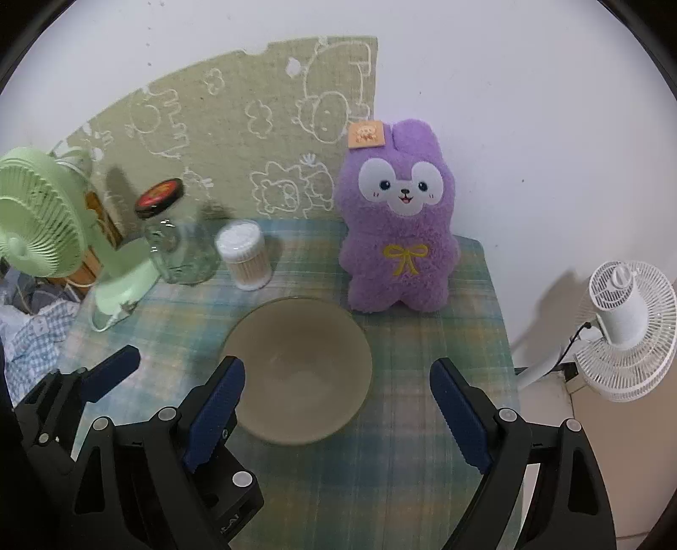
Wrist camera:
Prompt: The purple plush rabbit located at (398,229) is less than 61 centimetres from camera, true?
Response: Yes.

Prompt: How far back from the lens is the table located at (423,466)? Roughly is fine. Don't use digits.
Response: Nineteen centimetres.

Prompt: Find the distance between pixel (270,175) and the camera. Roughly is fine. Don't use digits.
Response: Thirty-four centimetres.

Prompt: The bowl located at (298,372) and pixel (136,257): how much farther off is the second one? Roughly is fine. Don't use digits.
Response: Thirteen centimetres.

